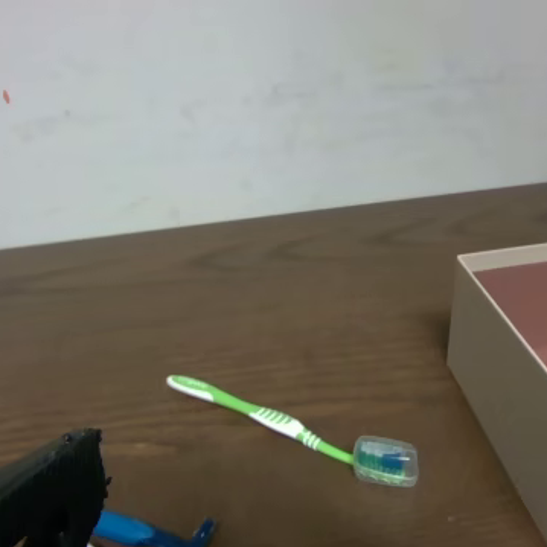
jaw tips to the toothbrush near (381, 459) forward along the approach axis (centimeters) = 13.3
the toothbrush near (381, 459) left/right from fingers (centimeters) = right by 3.0
vertical gripper jog to the toothbrush near (381, 459) in wrist frame (centimeters) = down by 14.3
